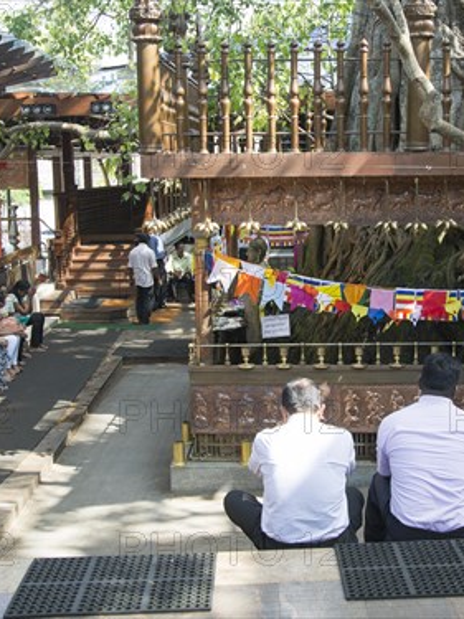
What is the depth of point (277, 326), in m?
10.484
